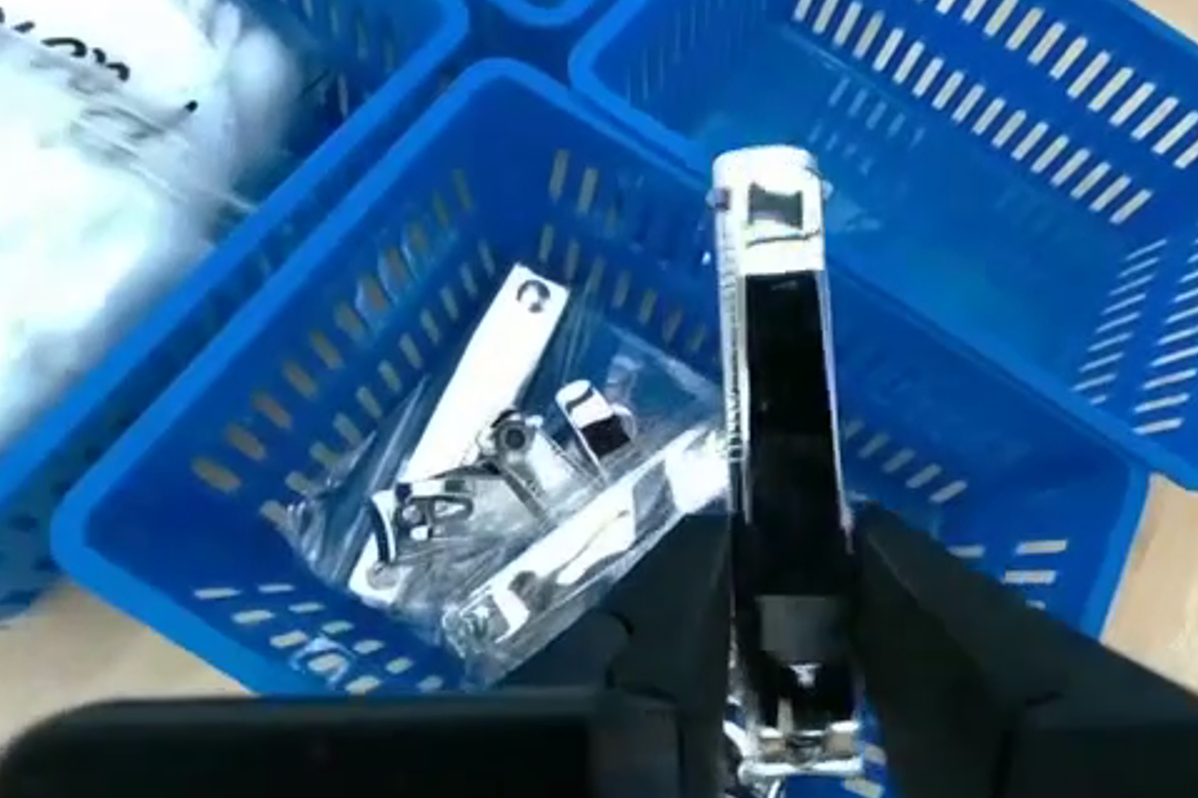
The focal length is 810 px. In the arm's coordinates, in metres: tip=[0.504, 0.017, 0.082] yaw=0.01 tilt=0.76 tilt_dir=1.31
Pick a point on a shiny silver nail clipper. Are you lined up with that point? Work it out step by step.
Shiny silver nail clipper: pixel (771, 358)
Going straight down, the gripper lands at: (787, 529)
Offset right in the picture: about -0.007 m
Offset up in the picture: about 0.017 m
Picture right, in the arm's axes = (cos(yaw), sin(yaw)) = (cos(0.01), sin(0.01)) = (1.000, 0.010)
Picture up, in the arm's axes = (-sin(yaw), cos(yaw)) = (-0.010, 1.000)
Move = offset right * picture right + offset up * picture up = -0.007 * (1.000, 0.010) + 0.017 * (-0.010, 1.000) = (-0.007, 0.017) m
New position = tip + move = (0.504, 0.017) + (-0.007, 0.017) = (0.497, 0.034) m
Distance to move = sqrt((-0.007)^2 + 0.017^2) = 0.018 m
Lined up (within 0.02 m)? 0.018 < 0.02, so yes
